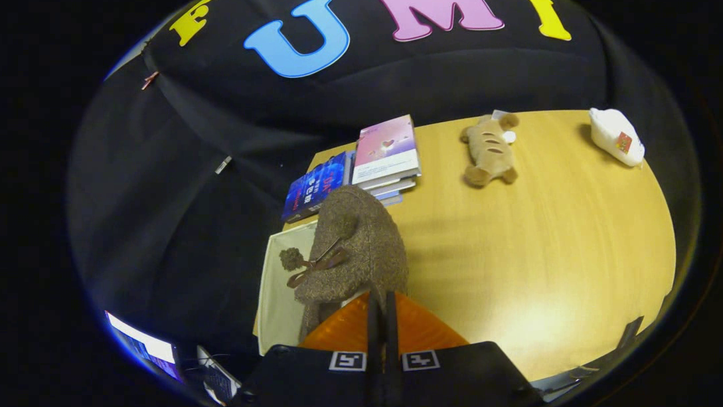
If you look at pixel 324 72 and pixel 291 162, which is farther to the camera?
pixel 291 162

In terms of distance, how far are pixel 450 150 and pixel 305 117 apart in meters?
0.561

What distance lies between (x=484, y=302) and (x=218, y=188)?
1.103 meters

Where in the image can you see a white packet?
[616,135]

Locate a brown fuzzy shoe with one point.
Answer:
(352, 245)

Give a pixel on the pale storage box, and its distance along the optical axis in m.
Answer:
(279, 292), 0.362 m

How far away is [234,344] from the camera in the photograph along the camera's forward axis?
667 mm

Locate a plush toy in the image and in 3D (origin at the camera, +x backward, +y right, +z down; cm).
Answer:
(488,149), at (-40.3, 27.4, -13.9)

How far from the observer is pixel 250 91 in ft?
2.185

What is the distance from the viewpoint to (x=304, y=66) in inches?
21.96

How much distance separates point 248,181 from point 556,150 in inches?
48.82

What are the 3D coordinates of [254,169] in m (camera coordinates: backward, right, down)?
(-1.006, -0.547, -0.196)

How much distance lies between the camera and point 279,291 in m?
0.363

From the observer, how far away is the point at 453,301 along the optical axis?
1.059 feet

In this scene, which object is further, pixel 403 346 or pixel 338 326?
pixel 338 326

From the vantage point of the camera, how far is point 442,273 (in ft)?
1.204

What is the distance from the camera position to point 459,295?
32.4cm

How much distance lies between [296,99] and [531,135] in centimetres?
78.3

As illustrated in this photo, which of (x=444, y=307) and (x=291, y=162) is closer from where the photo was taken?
(x=444, y=307)

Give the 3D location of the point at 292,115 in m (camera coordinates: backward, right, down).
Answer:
(-0.768, -0.281, -0.397)

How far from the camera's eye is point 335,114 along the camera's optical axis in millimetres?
741
